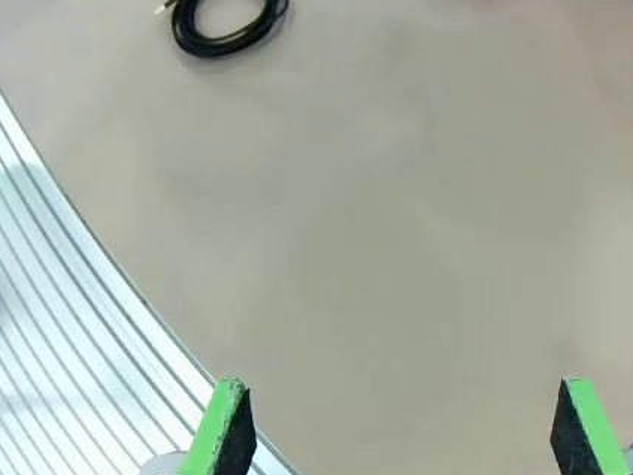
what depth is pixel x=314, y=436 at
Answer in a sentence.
I'd say 45.1 centimetres.
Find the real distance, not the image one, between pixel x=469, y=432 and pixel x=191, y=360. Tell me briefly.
Estimated: 35.1 centimetres.
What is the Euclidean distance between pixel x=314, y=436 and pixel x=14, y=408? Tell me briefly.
Somewhere around 49.2 centimetres.
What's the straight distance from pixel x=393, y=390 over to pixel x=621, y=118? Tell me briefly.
Looks like 34.6 centimetres.
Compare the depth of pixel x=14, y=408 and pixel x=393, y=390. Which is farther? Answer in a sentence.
Pixel x=14, y=408 is the farther one.
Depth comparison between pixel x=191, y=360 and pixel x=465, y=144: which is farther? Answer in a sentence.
Pixel x=191, y=360 lies farther out.
